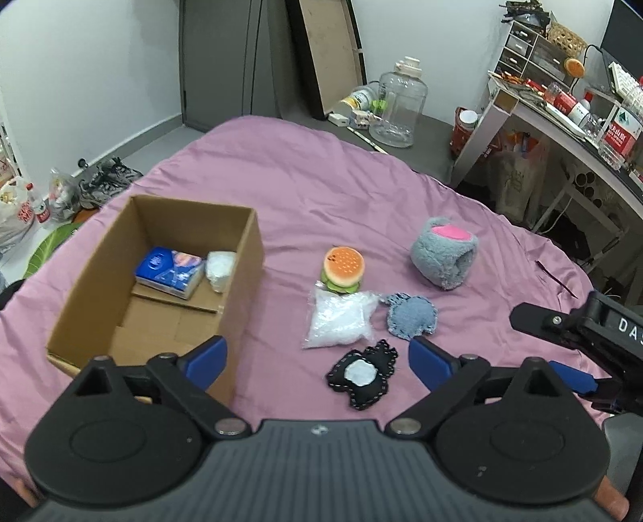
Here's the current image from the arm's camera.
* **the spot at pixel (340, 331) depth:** 11 inches
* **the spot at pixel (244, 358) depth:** 11 inches
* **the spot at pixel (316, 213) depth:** 17 inches
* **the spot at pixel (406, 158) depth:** 25 inches
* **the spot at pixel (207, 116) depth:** 53 inches
